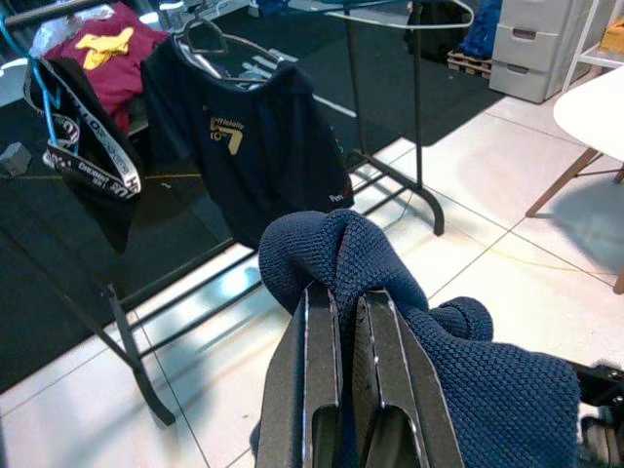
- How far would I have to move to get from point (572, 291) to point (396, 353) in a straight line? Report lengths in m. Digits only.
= 1.244
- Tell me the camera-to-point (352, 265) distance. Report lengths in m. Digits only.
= 0.096
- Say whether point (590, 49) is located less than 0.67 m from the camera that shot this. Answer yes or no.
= No.
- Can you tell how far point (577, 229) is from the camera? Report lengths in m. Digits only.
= 1.237
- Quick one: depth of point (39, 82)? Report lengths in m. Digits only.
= 0.576
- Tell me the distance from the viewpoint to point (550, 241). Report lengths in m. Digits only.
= 1.220
